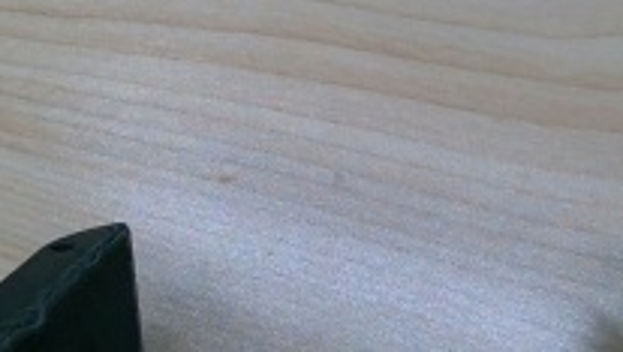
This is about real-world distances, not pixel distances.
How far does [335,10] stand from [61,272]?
87mm

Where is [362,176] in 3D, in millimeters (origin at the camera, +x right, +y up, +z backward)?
(9, 0, -118)

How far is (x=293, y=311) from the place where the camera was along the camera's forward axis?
0.104 metres

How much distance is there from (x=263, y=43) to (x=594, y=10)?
0.227 feet

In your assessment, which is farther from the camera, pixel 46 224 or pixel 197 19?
pixel 197 19

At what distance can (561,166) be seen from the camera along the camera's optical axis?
0.384 feet

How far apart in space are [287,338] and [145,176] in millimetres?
40

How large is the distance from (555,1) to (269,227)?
0.079 meters

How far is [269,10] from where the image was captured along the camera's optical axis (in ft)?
0.461

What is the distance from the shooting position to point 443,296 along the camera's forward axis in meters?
0.104

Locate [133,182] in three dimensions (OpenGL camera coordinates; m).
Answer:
(-0.031, -0.001, -0.119)

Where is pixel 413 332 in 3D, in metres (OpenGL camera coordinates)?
(0.016, -0.025, -0.101)

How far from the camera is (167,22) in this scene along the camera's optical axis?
0.140 m

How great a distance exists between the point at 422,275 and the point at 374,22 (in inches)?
2.25

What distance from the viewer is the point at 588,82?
0.418 feet

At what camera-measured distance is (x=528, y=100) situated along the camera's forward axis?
0.412ft

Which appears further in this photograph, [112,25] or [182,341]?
[112,25]

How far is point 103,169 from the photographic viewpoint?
12.0cm

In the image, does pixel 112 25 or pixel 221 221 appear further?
pixel 112 25

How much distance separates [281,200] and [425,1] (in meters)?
0.056

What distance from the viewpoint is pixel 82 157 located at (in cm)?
12.2
